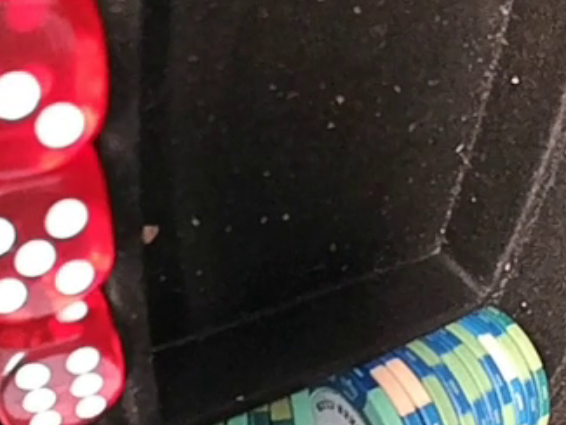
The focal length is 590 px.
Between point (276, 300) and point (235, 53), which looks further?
point (276, 300)

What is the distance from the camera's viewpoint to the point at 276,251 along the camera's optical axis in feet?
0.309

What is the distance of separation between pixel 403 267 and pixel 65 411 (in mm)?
72

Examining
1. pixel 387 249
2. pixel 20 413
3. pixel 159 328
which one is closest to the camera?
pixel 20 413

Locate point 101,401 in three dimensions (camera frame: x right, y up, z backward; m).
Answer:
(-0.022, -0.023, -0.067)

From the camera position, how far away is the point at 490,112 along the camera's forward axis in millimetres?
102

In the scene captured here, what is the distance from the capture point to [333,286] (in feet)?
0.353

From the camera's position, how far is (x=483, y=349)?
0.107 metres

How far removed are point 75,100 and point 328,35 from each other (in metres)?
0.041

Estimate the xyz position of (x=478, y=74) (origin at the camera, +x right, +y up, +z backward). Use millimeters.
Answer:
(34, 24, -98)

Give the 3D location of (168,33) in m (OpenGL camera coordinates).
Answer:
(-0.013, 0.020, -0.064)

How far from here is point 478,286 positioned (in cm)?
11.4

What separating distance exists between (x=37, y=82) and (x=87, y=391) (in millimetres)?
38

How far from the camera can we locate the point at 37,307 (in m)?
0.054

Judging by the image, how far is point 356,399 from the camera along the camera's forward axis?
0.095 m

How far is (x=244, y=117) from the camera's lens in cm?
7.7

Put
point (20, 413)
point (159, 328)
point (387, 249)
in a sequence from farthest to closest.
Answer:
point (387, 249)
point (159, 328)
point (20, 413)

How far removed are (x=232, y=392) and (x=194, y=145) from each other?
0.039 metres

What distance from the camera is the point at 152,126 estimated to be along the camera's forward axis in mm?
70

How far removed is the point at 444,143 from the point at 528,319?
0.040 m
